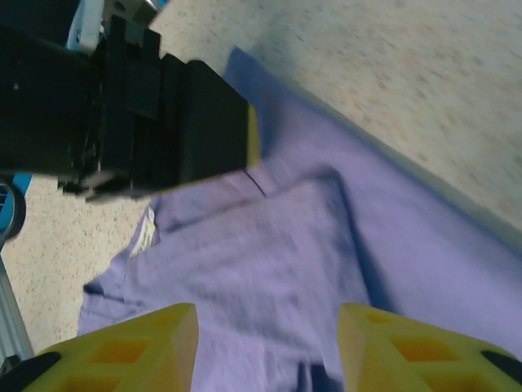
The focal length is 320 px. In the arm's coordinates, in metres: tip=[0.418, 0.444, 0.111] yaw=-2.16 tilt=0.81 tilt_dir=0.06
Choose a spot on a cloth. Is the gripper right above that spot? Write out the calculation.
Cloth: pixel (339, 229)
Spot straight below the gripper: (358, 286)
Error right in the image: about -0.008 m
Error up in the image: about 0.030 m
Image right, in the arm's axes = (cos(yaw), sin(yaw)) = (cos(-2.16), sin(-2.16)) = (-0.556, -0.831)
Image up, in the arm's axes = (-sin(yaw), cos(yaw)) = (0.831, -0.556)
Move = error right * image right + error up * image up = -0.008 * (-0.556, -0.831) + 0.030 * (0.831, -0.556) = (0.029, -0.010) m
New position = tip + move = (0.418, 0.444) + (0.029, -0.010) = (0.447, 0.434) m
Distance to move = sqrt(0.029^2 + (-0.010)^2) = 0.031 m
Lined up (within 0.02 m)? 0.031 >= 0.02, so no
